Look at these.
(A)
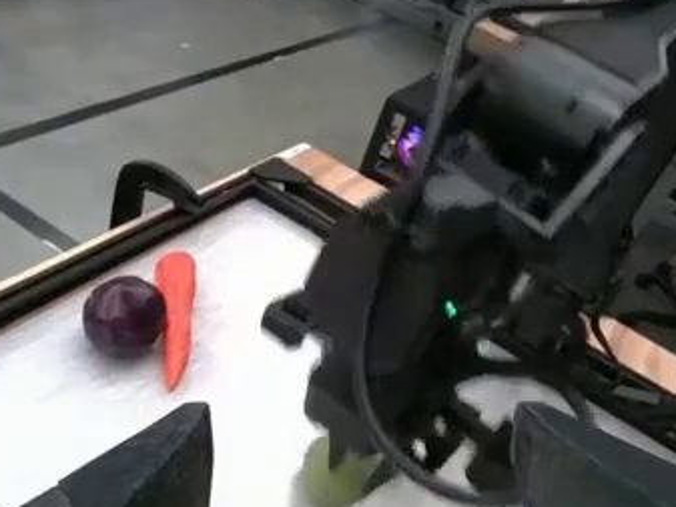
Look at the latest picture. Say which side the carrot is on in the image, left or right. Left.
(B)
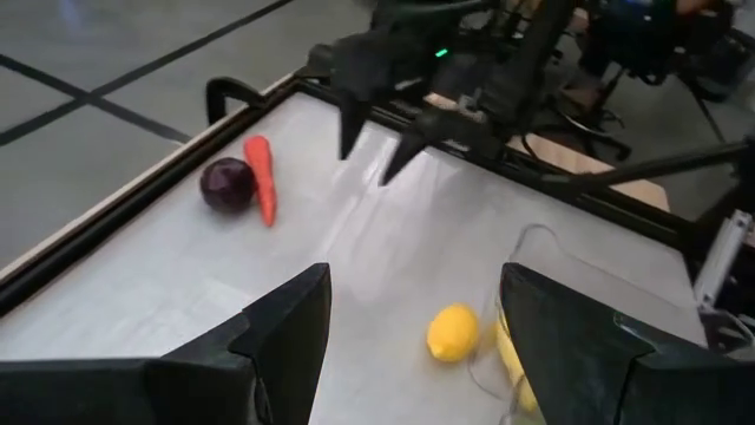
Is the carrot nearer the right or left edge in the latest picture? Left.
